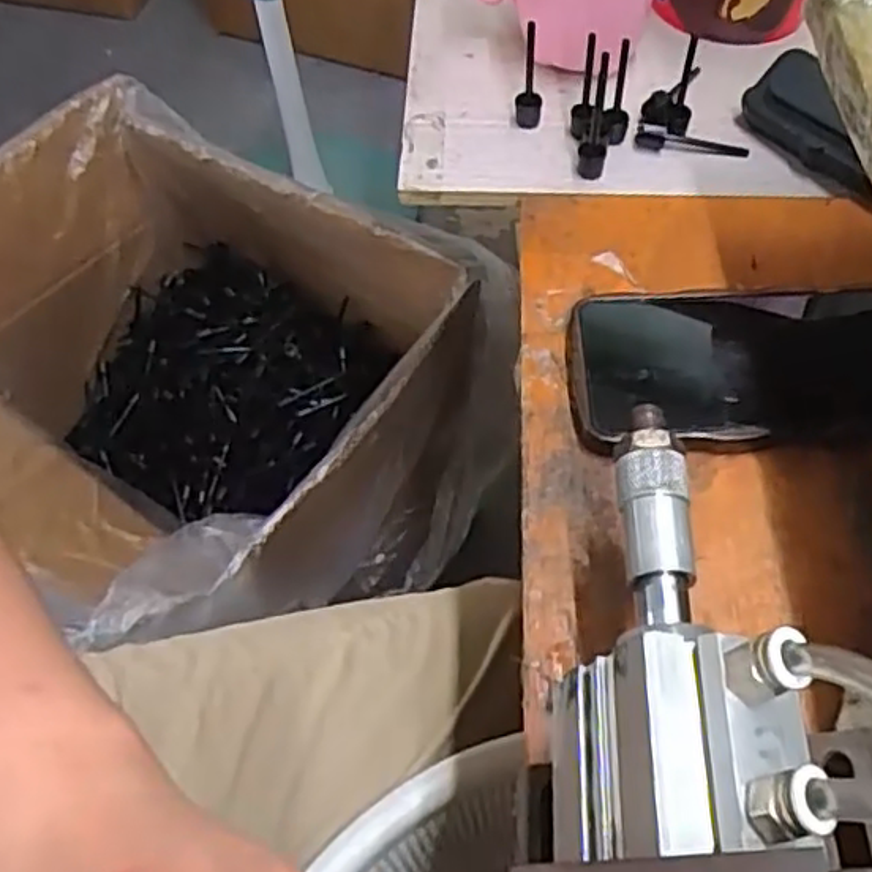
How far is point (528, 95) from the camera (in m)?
0.473
